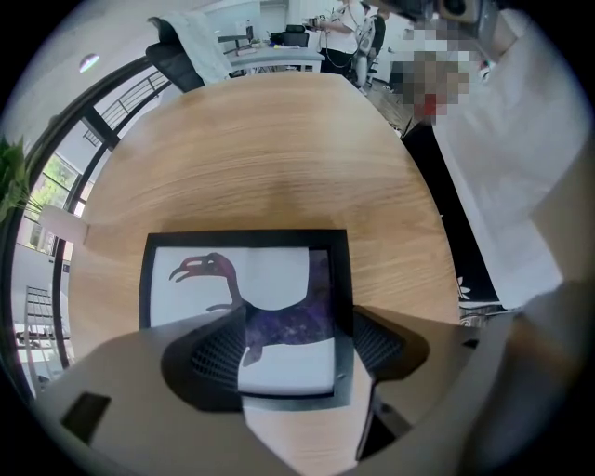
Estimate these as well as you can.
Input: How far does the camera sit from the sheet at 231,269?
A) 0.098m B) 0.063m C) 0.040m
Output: A
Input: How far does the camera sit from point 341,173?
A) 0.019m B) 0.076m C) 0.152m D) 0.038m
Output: C
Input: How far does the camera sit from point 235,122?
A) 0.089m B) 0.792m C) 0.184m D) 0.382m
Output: C
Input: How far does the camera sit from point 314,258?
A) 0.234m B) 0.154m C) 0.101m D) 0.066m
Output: C
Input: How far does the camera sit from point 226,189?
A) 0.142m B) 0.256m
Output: A
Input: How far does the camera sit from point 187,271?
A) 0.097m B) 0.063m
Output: A
